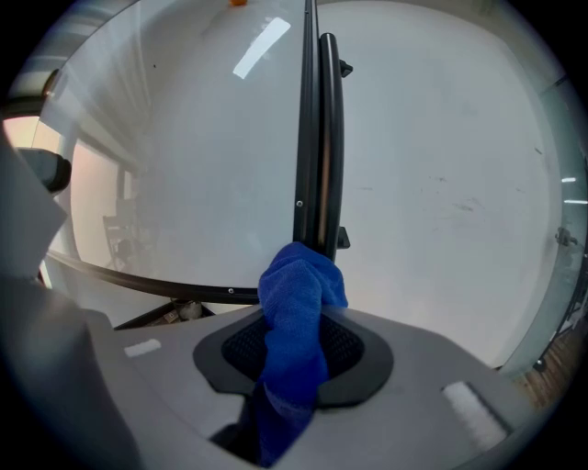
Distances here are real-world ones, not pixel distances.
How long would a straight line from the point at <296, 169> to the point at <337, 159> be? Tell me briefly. Roughly 39 millimetres.
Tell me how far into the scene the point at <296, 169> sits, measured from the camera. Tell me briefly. Close to 121 millimetres.
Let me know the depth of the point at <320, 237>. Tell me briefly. That's 128 millimetres.
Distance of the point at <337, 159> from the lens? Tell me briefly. The point at <337, 159> sits about 113 millimetres away.
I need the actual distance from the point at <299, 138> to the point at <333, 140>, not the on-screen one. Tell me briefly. Approximately 32 millimetres.
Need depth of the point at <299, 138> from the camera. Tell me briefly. About 115 millimetres from the camera.
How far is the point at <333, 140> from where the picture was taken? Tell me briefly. Close to 110 millimetres.
